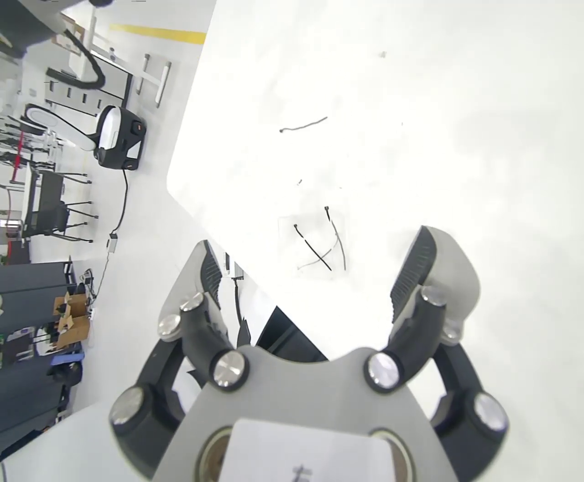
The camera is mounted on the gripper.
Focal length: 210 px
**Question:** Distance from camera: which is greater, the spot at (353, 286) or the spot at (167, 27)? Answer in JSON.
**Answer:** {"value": "spot at (167, 27)"}

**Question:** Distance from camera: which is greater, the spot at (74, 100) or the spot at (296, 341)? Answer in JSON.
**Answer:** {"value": "spot at (74, 100)"}

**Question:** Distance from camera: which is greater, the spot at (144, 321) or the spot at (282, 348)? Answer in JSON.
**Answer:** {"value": "spot at (144, 321)"}

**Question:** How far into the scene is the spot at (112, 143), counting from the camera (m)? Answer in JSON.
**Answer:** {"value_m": 2.21}

